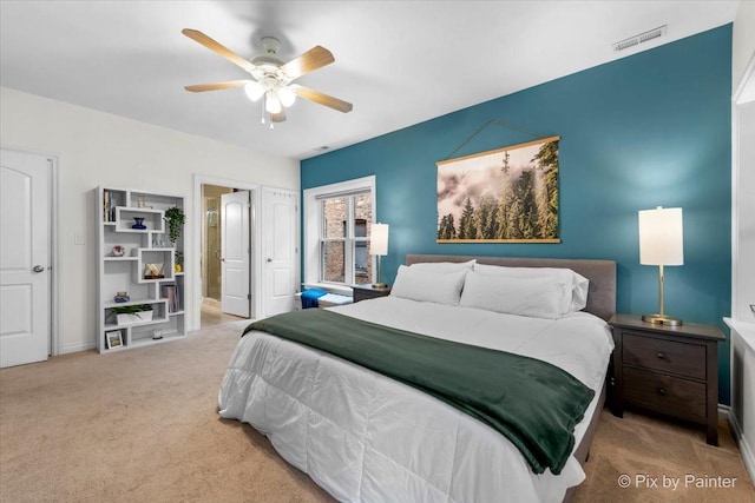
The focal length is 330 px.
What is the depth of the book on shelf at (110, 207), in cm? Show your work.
Edge pixels: (109, 190), (109, 222)
Actual span ≈ 34.3 cm
Apparent span = 222 - 190 = 32 px
Distance from the camera = focal length * actual span / apparent span = 330 * 34.3 / 32 = 353.7 cm
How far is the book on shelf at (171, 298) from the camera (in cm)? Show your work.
Edge pixels: (169, 284), (172, 312)
Actual span ≈ 35.7 cm
Apparent span = sqrt((172 - 169)^2 + (312 - 284)^2) = 28 px
Distance from the camera = focal length * actual span / apparent span = 330 * 35.7 / 28 = 420.8 cm
